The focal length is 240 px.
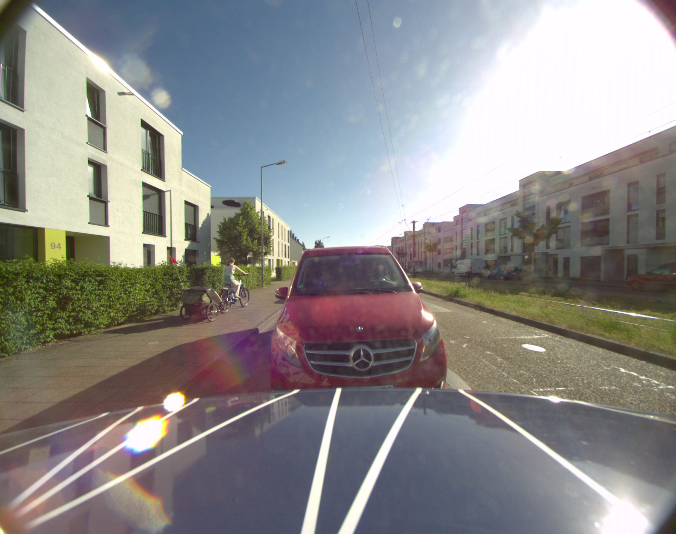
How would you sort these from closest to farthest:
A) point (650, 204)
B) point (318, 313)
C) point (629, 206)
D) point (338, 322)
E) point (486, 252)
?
1. point (338, 322)
2. point (318, 313)
3. point (650, 204)
4. point (629, 206)
5. point (486, 252)

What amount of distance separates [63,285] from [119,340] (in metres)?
1.45

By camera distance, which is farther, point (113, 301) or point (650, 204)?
point (650, 204)

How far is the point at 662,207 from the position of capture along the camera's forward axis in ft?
60.6

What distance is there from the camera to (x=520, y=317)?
6.33 metres

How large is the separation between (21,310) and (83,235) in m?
6.09

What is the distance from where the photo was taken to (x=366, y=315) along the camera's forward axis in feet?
8.54

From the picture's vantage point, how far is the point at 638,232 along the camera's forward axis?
1993 centimetres

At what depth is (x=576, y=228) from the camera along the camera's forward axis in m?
25.0

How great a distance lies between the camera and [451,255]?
179 ft

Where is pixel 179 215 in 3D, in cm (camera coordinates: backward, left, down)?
(-1338, 899, -305)

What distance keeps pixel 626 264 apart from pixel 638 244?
5.90ft

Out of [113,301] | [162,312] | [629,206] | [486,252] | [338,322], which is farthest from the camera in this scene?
[486,252]

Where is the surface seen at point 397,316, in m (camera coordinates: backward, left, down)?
(-2.62, -0.64, 0.51)

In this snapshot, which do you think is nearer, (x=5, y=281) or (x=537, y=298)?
(x=5, y=281)

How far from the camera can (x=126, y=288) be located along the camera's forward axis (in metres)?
5.83

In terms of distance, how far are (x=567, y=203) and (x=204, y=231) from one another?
35.9m

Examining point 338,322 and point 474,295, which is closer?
point 338,322

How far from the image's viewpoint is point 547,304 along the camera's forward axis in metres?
9.90

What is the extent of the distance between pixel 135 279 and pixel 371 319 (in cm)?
664

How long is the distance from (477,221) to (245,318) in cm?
4558

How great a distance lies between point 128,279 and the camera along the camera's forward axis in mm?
5899

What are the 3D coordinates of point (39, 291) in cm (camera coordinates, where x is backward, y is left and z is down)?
(-414, 524, 38)
